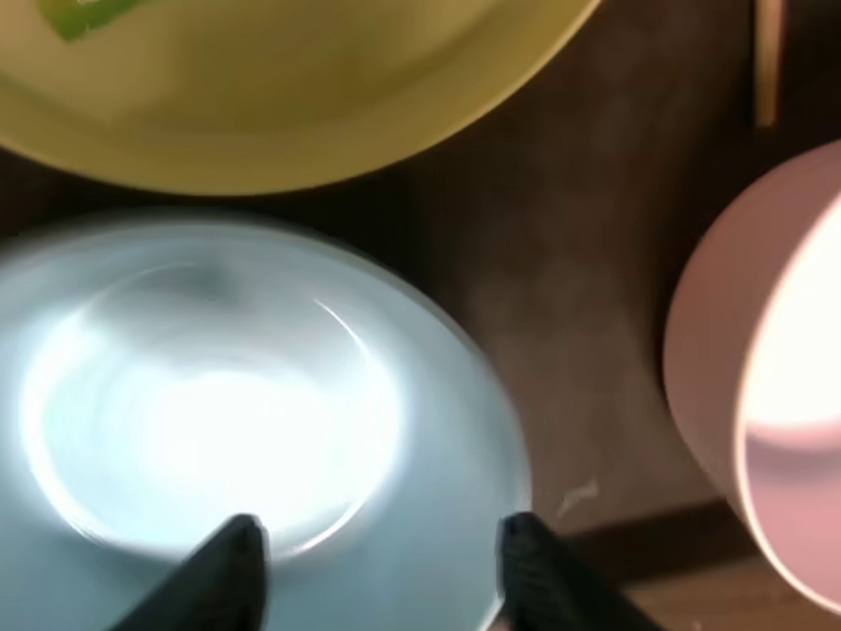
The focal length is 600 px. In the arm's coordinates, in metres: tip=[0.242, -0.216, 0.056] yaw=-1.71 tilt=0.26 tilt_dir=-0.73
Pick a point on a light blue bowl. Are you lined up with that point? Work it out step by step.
Light blue bowl: at (26, 467)
Going straight down, the gripper lands at: (341, 421)
Offset right in the image ~ -0.073 m
Offset up in the image ~ -0.007 m
Image right, in the arm's axes = (cos(yaw), sin(yaw)) = (cos(-1.71), sin(-1.71)) = (-0.139, -0.990)
Image up, in the arm's axes = (-sin(yaw), cos(yaw)) = (0.990, -0.139)
Move = offset right * image right + offset up * image up = -0.073 * (-0.139, -0.990) + (-0.007) * (0.990, -0.139) = (0.003, 0.073) m
Goal = tip + move = (0.242, -0.216) + (0.003, 0.073) = (0.245, -0.143) m
Distance to move = sqrt(0.003**2 + 0.073**2) = 0.073 m
Lined up (within 0.02 m)? 0.073 >= 0.02, so no
